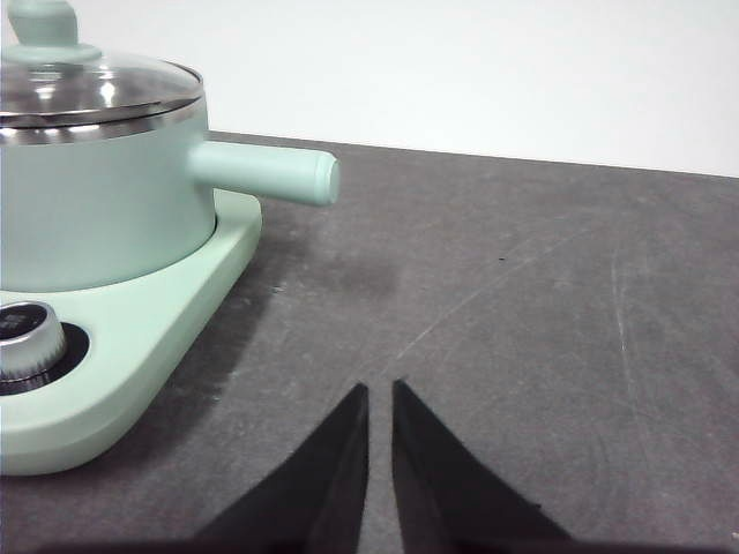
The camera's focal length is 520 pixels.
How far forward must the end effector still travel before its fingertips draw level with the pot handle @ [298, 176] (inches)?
7.3 inches
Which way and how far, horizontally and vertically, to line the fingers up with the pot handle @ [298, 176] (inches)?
left 1.8 inches and up 0.7 inches
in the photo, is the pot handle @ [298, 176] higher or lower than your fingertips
higher
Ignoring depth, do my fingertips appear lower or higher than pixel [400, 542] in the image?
higher
